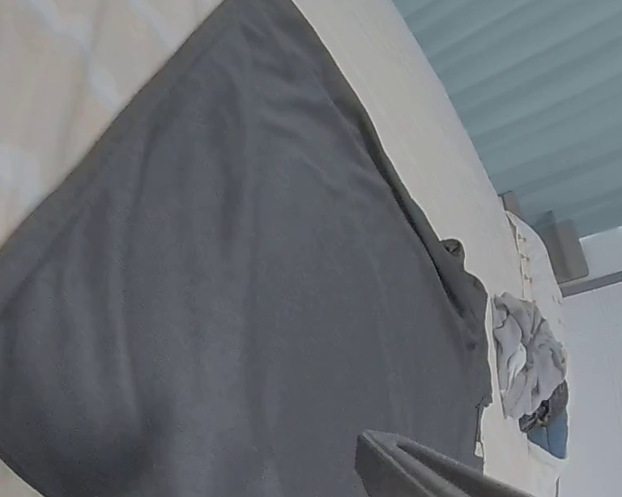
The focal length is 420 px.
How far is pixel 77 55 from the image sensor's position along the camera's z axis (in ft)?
0.553

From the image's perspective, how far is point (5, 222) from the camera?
124 millimetres

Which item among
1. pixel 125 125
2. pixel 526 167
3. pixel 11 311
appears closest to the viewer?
pixel 11 311

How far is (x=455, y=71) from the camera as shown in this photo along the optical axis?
1.638 metres

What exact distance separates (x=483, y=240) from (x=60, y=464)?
99.1 cm

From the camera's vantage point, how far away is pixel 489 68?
1.609 metres

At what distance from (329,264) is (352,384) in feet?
0.277

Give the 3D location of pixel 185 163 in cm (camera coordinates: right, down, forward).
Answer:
(-6.3, -4.4, 20.6)

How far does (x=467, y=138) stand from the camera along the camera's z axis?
54.31 inches

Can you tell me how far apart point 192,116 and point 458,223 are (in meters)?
0.643

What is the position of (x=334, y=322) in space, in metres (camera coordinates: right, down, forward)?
(0.017, 0.050, 0.293)

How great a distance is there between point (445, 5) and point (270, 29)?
1.447 m

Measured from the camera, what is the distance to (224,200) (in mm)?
226

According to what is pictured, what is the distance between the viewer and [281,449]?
214 mm

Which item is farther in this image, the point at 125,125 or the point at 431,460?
the point at 125,125

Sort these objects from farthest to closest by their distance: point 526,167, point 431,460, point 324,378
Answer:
1. point 526,167
2. point 324,378
3. point 431,460

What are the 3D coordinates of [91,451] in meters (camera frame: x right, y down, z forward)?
(-0.073, 0.074, 0.127)

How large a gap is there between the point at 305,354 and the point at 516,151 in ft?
6.150

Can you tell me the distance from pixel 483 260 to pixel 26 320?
91.0 cm

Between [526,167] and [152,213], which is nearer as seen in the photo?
[152,213]

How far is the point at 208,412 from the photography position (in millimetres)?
177

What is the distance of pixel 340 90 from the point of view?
1.400 ft
